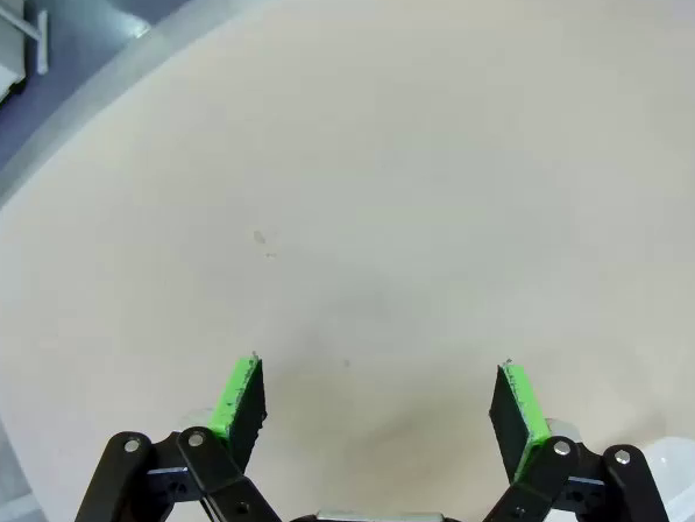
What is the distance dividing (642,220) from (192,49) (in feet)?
1.120

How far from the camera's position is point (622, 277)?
0.217 meters

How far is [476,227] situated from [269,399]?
16.0 centimetres

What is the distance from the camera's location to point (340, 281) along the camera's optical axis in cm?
24.5

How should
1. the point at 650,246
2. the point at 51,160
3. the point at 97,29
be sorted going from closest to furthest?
the point at 650,246 → the point at 51,160 → the point at 97,29

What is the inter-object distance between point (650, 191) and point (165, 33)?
4.587 ft

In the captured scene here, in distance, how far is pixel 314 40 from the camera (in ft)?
0.881

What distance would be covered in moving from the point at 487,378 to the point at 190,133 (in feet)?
0.824

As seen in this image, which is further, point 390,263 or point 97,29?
point 97,29

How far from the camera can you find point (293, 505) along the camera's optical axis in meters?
0.233

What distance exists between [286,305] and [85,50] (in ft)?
5.087

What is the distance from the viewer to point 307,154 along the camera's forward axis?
0.258 meters

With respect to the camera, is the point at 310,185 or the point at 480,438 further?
the point at 310,185

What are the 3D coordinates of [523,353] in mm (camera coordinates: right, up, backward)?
(100, -53, -223)

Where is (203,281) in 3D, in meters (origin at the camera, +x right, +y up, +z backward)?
(-0.092, -0.013, -0.260)

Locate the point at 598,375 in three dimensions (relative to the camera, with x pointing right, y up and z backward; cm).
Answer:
(14.9, -6.8, -21.3)

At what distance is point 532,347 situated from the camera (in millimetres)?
222

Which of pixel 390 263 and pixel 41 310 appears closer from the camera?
pixel 390 263

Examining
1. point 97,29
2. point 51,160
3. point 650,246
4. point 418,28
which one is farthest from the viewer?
point 97,29

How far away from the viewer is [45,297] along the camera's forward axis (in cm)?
28.4

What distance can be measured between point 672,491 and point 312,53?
0.391 meters

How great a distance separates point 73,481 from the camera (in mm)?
262

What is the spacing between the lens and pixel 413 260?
0.787 feet
